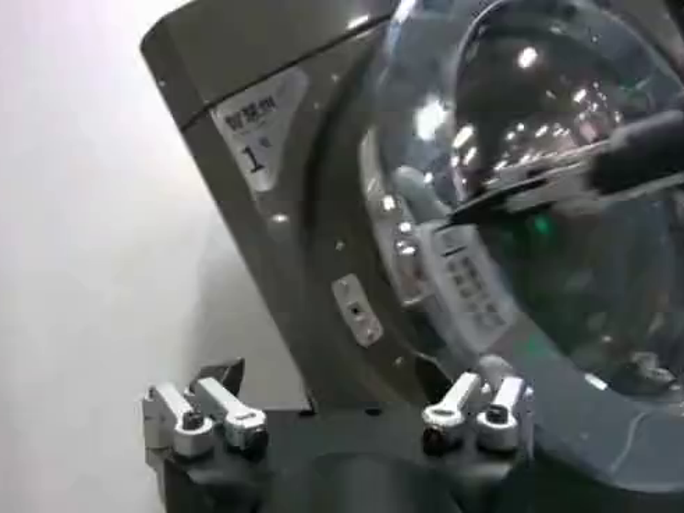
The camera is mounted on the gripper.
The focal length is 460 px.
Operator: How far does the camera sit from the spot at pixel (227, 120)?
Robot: Approximately 0.57 meters.
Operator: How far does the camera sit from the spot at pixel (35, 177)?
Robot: Approximately 1.29 meters.
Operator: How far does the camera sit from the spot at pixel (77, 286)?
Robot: Approximately 1.28 meters.
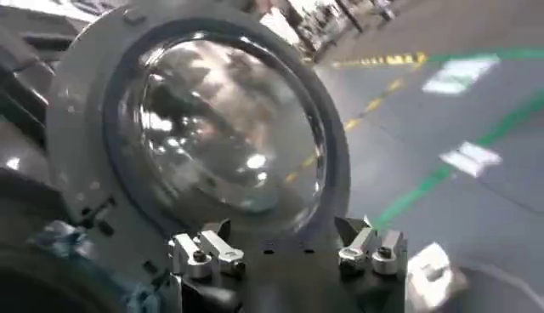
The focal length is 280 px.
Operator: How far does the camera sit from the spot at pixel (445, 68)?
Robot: Approximately 1.37 meters.
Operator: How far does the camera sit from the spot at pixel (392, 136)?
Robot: Approximately 1.27 meters.
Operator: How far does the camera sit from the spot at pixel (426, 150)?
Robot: Approximately 1.00 meters.
